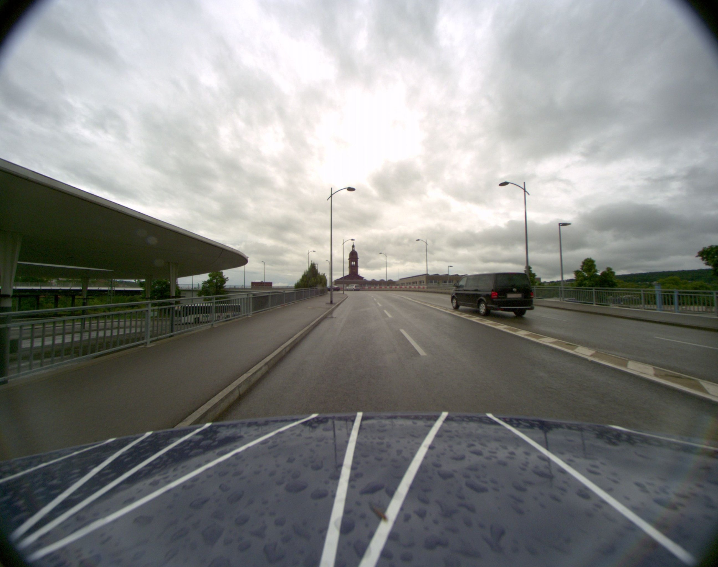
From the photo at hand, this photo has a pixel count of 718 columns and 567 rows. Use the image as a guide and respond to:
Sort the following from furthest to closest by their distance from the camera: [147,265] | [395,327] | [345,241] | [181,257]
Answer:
[345,241]
[147,265]
[181,257]
[395,327]

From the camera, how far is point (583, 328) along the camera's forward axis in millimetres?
8920

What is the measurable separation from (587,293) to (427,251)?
27.4m

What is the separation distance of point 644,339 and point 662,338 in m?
0.45

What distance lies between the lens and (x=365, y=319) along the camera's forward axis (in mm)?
11621

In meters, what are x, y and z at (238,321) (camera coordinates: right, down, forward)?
(-4.87, 1.42, 10.10)

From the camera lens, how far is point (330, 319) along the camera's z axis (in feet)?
39.4

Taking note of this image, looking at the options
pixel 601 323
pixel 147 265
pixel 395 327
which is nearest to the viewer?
pixel 395 327

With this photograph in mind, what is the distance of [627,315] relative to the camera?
37.1ft

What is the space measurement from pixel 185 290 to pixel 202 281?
7.62 meters

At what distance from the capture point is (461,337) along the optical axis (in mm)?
7397

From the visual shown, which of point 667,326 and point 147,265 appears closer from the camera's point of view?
point 667,326

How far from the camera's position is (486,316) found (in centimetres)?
1172

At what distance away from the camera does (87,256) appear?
16192mm

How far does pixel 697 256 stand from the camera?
10.5 meters

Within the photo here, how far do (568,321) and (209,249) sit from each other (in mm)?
20425

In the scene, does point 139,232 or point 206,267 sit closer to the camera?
point 139,232

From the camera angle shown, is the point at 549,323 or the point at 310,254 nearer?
the point at 549,323

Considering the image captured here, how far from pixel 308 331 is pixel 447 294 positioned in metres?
24.4

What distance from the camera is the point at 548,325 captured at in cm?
939

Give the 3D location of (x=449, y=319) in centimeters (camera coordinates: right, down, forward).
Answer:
(374, 141, 1055)

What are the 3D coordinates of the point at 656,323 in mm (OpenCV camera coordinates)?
(11387, 1419, 9700)

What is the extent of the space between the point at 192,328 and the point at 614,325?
1453 centimetres
